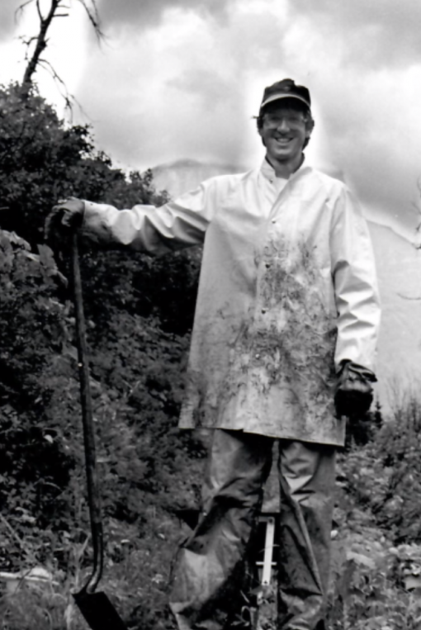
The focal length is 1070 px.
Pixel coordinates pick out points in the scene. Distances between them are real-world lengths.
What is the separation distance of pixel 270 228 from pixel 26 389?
257 cm

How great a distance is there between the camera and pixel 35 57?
10.5m

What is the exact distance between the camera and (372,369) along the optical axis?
3908mm

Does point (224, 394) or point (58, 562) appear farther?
point (58, 562)

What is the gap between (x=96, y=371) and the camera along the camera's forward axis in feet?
26.6

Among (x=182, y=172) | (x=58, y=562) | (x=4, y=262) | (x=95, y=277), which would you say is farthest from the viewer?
(x=182, y=172)

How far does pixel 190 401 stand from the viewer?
412 cm

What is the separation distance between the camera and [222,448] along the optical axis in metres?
4.05

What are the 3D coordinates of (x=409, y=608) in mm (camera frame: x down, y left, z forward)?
(1114, -755, 4054)

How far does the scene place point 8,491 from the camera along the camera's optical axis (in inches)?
224

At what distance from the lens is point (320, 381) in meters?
4.03

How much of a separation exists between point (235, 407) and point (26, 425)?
2.23 meters

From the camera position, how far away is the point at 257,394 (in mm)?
4012

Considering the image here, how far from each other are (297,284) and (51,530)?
7.81ft

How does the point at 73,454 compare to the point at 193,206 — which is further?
the point at 73,454

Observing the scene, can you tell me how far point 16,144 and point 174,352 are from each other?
232 cm

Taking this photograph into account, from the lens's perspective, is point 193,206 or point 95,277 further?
point 95,277

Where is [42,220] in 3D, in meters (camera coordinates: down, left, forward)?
(-0.67, 1.20, 7.64)

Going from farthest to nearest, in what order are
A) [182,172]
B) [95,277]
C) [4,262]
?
[182,172] > [95,277] > [4,262]

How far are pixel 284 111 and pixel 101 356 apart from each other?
167 inches

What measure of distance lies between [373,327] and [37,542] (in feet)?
7.40

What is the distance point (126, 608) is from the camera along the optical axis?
4459mm

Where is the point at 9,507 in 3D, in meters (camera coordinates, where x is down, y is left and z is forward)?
(1.01, 1.05, 5.58)
